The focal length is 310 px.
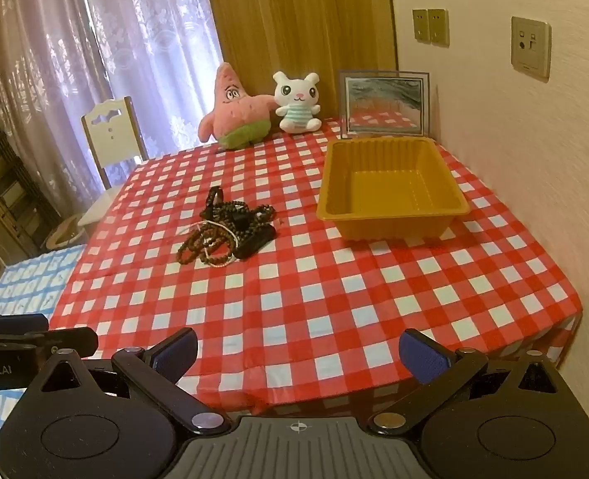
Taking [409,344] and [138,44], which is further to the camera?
[138,44]

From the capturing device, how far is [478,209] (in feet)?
1.57

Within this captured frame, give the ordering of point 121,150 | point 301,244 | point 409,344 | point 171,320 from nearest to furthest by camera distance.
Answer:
point 409,344 → point 171,320 → point 301,244 → point 121,150

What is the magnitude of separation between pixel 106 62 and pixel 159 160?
3.724 ft

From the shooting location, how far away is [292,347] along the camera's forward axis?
0.34 metres

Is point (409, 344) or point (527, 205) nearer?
point (409, 344)

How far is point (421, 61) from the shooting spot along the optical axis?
0.67 m

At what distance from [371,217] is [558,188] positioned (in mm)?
295

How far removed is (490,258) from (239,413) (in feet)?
1.30

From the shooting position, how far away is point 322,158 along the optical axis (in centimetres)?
71.1

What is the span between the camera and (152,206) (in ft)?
2.23

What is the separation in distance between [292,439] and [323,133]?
855 millimetres

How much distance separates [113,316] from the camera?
42.6 centimetres

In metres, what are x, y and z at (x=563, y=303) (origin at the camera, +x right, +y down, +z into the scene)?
(0.366, 0.080, 0.299)

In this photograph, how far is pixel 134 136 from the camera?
5.127 feet

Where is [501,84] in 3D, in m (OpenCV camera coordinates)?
(0.352, -0.272, 0.400)

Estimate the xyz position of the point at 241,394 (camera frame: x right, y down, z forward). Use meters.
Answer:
(-0.058, 0.165, 0.303)

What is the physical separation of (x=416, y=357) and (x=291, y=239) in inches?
15.48

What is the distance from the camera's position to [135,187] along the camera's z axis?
2.568ft

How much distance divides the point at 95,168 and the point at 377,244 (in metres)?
1.99

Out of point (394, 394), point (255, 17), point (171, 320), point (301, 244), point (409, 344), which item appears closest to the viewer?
point (409, 344)

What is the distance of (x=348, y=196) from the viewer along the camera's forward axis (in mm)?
567

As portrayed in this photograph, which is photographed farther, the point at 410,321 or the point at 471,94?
the point at 471,94
